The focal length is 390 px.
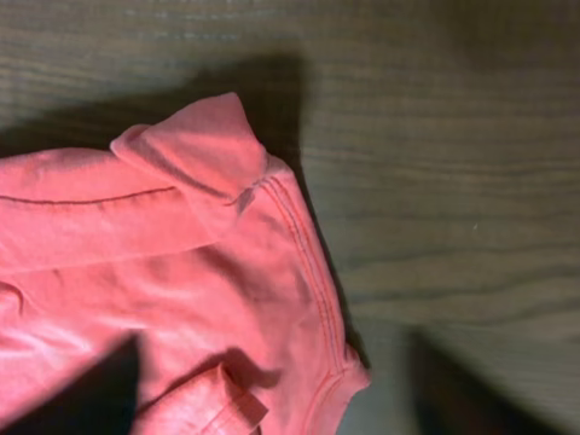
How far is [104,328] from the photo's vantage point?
233 mm

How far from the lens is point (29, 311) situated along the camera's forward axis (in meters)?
0.231

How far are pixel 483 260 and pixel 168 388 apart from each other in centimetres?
20.4

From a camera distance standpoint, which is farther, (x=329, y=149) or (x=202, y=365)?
(x=202, y=365)

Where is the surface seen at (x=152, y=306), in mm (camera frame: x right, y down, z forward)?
(-81, 52, 227)

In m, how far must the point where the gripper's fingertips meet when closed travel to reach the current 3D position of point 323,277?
0.124

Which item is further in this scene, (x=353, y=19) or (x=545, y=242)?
(x=545, y=242)

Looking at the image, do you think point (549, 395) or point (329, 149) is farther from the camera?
point (549, 395)

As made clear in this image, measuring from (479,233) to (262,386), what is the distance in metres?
0.153

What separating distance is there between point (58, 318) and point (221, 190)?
0.505 feet

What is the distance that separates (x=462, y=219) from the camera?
0.678 feet

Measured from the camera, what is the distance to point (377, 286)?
0.220m

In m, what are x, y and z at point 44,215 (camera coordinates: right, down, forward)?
(-0.131, -0.001, 0.203)

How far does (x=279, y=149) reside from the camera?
19.7cm

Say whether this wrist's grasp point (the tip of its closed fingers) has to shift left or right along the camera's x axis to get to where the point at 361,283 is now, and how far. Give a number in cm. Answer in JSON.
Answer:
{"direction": "right", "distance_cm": 4.4}

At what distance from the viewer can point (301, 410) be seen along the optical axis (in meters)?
0.249

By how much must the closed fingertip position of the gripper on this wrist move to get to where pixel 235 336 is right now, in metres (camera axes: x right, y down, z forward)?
(-0.028, 0.036, 0.137)

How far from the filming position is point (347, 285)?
22.1 centimetres

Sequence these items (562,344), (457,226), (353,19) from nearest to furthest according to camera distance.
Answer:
(353,19), (457,226), (562,344)

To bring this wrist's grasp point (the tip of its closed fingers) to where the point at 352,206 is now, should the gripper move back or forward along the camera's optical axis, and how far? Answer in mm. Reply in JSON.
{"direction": "forward", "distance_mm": 111}

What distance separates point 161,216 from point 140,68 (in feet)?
0.239

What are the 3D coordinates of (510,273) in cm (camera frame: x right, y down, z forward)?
(11.9, 3.0, 21.6)

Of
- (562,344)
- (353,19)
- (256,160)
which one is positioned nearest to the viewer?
(256,160)

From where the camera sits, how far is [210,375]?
228mm

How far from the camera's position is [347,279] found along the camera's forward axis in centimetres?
21.9

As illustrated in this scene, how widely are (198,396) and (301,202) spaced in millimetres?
136
